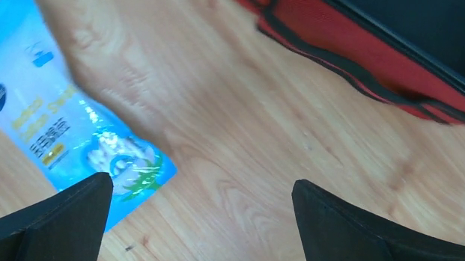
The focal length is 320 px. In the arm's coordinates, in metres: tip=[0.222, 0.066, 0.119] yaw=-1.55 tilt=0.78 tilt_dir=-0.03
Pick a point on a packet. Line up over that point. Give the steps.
Packet: at (7, 69)
Going straight down, the gripper lands at: (196, 156)
Offset right in the picture ≈ -0.139 m
Offset up in the picture ≈ 0.064 m
Picture right, in the arm's axes = (cos(yaw), sin(yaw)) = (cos(-1.55), sin(-1.55)) = (0.021, -1.000)
Picture up, in the arm's axes = (-sin(yaw), cos(yaw)) = (1.000, 0.021)
Move = offset right × picture right + offset up × picture up = -0.139 × (0.021, -1.000) + 0.064 × (1.000, 0.021) = (0.061, 0.140) m
Target = tip + move = (0.222, 0.066) + (0.061, 0.140) = (0.283, 0.206) m
Length of the move = √(0.061² + 0.140²) = 0.153 m
Lined up to begin with (within 0.02 m)? 0.153 ≥ 0.02, so no
